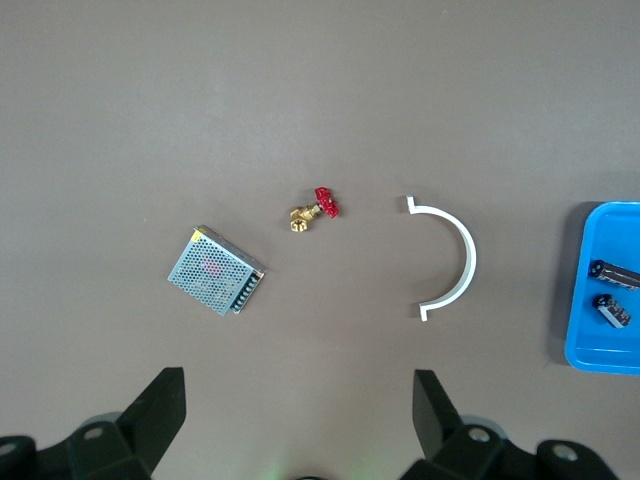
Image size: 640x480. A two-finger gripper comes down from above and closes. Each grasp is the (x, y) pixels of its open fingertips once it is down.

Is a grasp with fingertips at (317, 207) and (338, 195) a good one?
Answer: Yes

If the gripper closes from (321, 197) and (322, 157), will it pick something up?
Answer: No

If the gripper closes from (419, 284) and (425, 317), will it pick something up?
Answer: No

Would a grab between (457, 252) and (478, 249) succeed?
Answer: Yes

